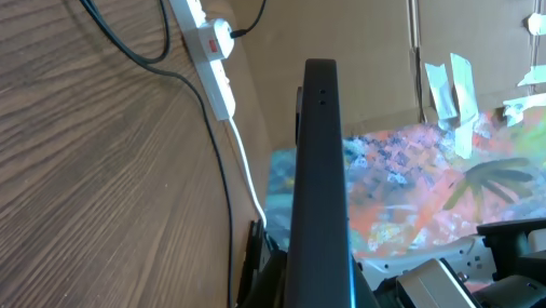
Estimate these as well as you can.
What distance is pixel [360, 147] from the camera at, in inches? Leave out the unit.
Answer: 41.2
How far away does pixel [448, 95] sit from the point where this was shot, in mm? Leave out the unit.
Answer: 950
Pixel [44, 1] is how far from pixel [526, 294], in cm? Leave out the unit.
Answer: 39.3
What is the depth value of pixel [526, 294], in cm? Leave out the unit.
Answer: 23.5
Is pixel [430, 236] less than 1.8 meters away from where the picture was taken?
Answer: yep
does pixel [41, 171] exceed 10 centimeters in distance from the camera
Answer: yep
